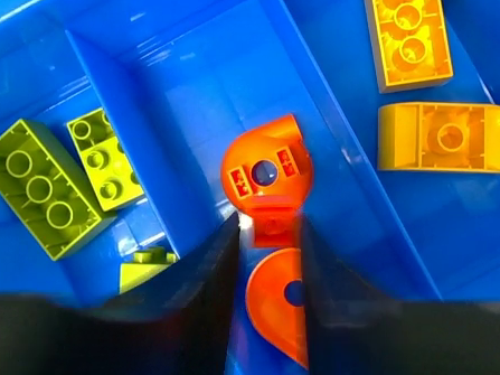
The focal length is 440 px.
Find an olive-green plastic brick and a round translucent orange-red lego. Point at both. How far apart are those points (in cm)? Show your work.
Olive-green plastic brick: pixel (27, 165), depth ≈ 21.3 cm
Round translucent orange-red lego: pixel (279, 320), depth ≈ 21.0 cm
Difference across the image ≈ 14.5 cm
Depth difference = 21.3 - 21.0 = 0.3 cm
Distance = √(difference across the image² + depth difference²) = √(14.5² + 0.3²) = 14.5 cm
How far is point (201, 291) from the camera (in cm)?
9.6
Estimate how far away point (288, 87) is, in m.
0.229
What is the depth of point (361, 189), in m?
0.224
